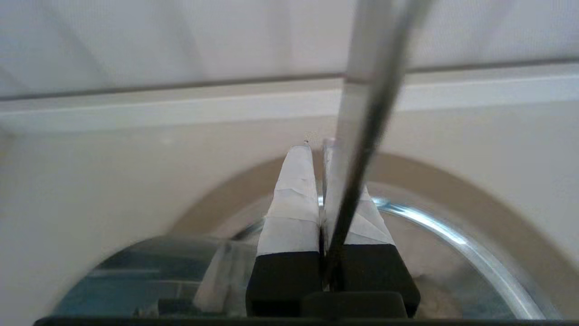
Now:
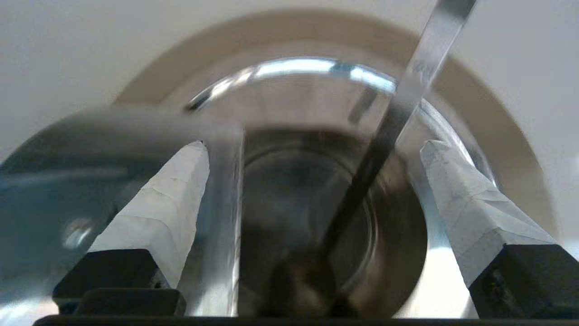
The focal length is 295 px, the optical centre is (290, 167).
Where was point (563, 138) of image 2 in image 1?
out of view
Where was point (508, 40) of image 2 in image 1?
[539, 176]
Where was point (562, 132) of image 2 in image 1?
out of view
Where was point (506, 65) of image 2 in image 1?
[542, 199]
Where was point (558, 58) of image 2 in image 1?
out of view
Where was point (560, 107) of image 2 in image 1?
out of view
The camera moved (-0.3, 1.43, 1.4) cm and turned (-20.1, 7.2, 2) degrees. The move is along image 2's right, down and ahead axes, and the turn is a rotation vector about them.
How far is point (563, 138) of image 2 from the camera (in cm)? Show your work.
Same point in image 1: out of view, so can't triangulate
Depth by eye ~ 20.3 cm
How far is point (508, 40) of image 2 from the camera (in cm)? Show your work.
Same point in image 1: (539, 176)
Lens distortion: small
With the camera's turn undone = (539, 176) rotated by (20.1, -7.2, -2) degrees = (491, 65)
Disparity in y = 65 - 40 = 25 px
Pixels from centre = 65 - 167 = -102 px
Depth = (focal length * move down - pixels from centre * move ahead) / disparity = (295 * 1.43 - (-102) * 1.4) / 25 = (421.85 - (-142.8)) / 25 = 564.65 / 25 = 22.6 cm
